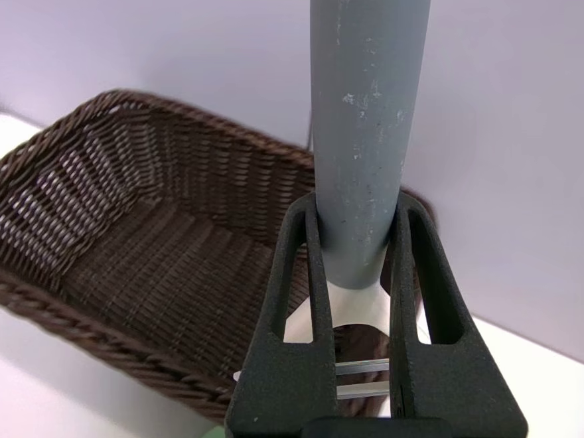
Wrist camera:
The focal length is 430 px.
please estimate depth for pixel (475,239)
Round it.
Answer: 13 inches or so.
Are the camera and the peeler near (364,117) separated by more than 8 inches?
Answer: No.
Nearer to camera: pixel (145,202), or pixel (520,18)?
Answer: Pixel (520,18) sits closer.
i need the depth for pixel (204,42)
Round it.
Answer: Roughly 12 inches from the viewpoint.
Would you say pixel (472,138) or pixel (235,118) is farther from the camera?
Answer: Pixel (235,118), it's more distant.
How far away from the viewer does pixel (214,435) sit? Round it.
Answer: Somewhere near 11 inches.
I'd like to know the distance between pixel (475,239) and the peeler near (364,117). Round it.
Answer: I'd say 10 inches.
Pixel (145,202) and pixel (214,435): distance? Round it.
Answer: They're about 9 inches apart.
